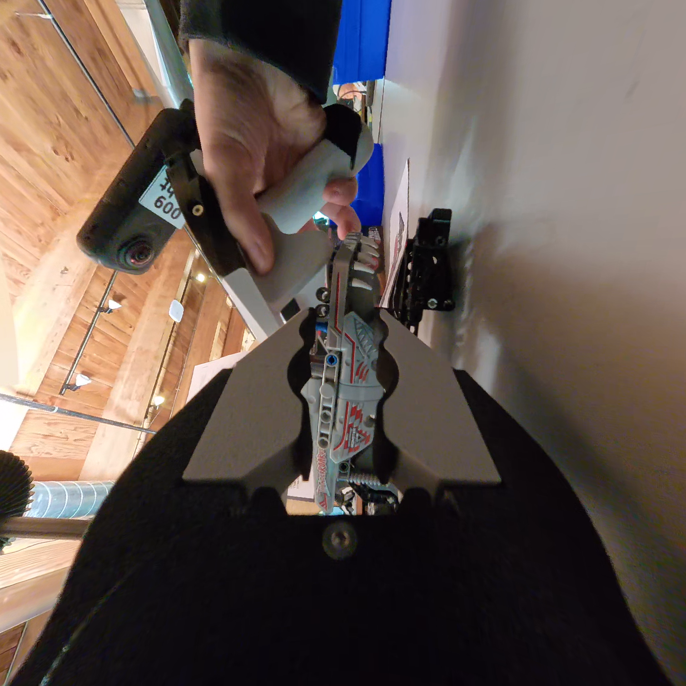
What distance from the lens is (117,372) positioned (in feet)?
10.917

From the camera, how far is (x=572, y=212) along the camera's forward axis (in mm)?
78

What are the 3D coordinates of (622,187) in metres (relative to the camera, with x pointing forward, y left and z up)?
(0.064, -0.062, 0.035)

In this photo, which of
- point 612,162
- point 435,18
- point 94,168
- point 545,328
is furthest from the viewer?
point 94,168

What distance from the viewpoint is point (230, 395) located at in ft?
0.278

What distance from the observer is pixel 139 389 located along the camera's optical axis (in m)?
3.281

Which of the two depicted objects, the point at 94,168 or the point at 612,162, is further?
the point at 94,168

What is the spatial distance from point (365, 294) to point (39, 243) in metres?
3.614

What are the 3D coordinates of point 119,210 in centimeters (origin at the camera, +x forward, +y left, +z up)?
(18.1, 14.1, 8.4)

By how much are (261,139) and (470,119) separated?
0.110m

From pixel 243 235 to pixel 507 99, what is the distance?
0.126m

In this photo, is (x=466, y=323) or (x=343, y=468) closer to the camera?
(x=466, y=323)

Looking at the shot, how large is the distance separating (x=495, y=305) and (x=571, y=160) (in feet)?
0.171

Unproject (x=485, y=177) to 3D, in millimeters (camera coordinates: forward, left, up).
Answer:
(129, -64, 75)

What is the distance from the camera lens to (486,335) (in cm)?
12.6

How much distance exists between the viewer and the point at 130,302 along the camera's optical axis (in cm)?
353.9

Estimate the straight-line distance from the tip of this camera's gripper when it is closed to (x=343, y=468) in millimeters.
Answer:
97

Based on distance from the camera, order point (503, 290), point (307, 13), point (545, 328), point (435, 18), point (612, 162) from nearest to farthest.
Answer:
point (612, 162)
point (545, 328)
point (503, 290)
point (307, 13)
point (435, 18)

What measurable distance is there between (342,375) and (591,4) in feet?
0.468

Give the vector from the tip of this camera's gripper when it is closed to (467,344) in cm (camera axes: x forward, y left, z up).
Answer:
(-0.7, -6.3, -1.5)

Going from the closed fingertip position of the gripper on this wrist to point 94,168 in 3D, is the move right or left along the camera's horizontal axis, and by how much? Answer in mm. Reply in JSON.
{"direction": "left", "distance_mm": 2597}

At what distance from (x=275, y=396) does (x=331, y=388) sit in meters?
0.067

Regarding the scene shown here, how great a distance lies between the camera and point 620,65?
0.065 metres

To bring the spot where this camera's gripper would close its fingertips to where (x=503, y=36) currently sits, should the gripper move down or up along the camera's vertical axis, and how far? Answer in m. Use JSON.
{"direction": "up", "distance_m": 0.109}

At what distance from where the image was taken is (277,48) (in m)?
0.139

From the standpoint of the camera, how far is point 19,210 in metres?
2.330

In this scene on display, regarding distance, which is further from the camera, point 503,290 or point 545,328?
point 503,290
